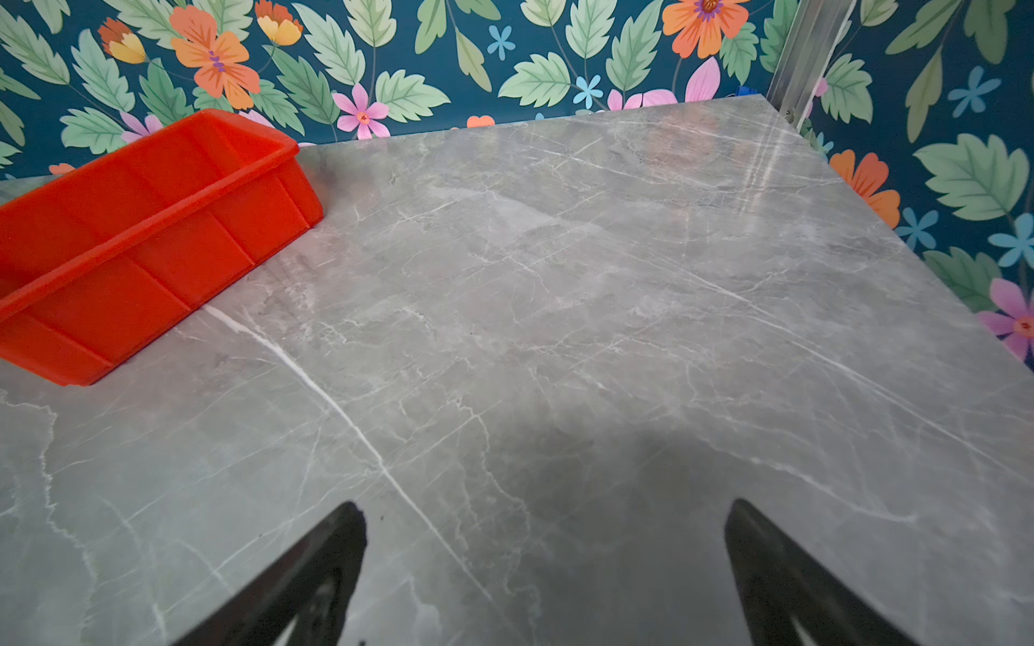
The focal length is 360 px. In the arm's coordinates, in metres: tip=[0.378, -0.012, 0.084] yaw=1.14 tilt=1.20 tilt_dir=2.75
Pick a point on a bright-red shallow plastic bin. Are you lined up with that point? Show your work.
Bright-red shallow plastic bin: pixel (124, 243)
Where the gripper would land if it went straight down: (541, 575)
Gap right in the picture: about -0.233 m
Gap up in the picture: about 0.141 m
Picture right, in the arm's axes = (cos(yaw), sin(yaw)) = (cos(1.14), sin(1.14)) = (0.418, 0.909)
Picture up, in the arm's axes = (-sin(yaw), cos(yaw)) = (-0.909, 0.418)
Move = gap right * picture right + gap up * picture up = -0.233 * (0.418, 0.909) + 0.141 * (-0.909, 0.418) = (-0.226, -0.153) m
Goal = tip + move = (0.378, -0.012) + (-0.226, -0.153) = (0.152, -0.165) m
Length of the move = sqrt((-0.226)^2 + (-0.153)^2) = 0.273 m
Lined up (within 0.02 m)? 0.273 >= 0.02, so no
